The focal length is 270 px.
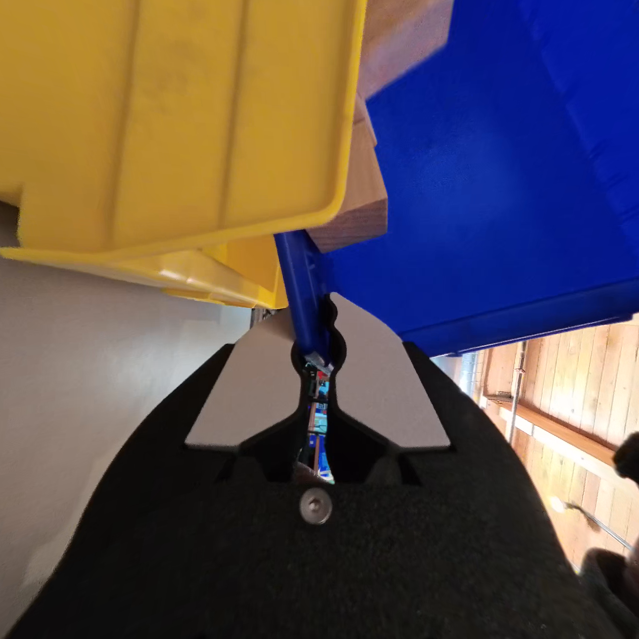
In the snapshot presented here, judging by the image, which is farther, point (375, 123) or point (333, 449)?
point (375, 123)

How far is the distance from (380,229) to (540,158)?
13.1 centimetres

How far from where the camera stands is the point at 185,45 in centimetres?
6.3

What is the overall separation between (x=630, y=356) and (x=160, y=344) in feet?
11.719

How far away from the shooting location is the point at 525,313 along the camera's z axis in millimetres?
138

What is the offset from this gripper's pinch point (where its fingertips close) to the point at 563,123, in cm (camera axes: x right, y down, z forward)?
(16.6, -12.2, 3.7)

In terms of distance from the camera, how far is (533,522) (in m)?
0.050

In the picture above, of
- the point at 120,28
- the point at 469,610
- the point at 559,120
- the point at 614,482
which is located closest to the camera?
the point at 469,610

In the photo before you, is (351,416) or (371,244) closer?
(351,416)

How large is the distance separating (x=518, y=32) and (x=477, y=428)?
289 millimetres

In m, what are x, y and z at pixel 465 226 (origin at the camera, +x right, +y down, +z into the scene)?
(0.101, -0.064, 0.186)

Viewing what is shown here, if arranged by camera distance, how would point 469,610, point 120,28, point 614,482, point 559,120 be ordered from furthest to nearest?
point 614,482, point 559,120, point 120,28, point 469,610

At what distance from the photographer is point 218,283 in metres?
0.125

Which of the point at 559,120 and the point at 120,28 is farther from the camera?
the point at 559,120

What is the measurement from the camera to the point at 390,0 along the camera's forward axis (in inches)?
4.40

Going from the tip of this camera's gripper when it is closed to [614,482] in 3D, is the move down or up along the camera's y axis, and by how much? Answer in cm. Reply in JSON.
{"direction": "down", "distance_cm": 125.1}

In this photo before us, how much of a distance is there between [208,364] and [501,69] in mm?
282

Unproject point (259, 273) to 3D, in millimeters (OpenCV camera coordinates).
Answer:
(-59, -45, 261)

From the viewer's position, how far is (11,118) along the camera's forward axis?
0.224ft

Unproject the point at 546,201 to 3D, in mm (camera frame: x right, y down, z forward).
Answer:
(151, -78, 178)

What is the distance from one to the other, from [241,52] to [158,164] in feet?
0.104

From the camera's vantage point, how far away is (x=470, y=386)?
11.356ft

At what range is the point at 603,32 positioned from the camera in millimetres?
156

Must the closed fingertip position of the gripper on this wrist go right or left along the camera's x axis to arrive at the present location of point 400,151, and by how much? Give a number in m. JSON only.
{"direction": "right", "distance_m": 0.063}

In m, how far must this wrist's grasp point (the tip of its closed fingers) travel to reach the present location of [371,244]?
0.077

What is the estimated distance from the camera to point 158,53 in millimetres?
63

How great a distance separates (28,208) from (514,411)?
3.684 m
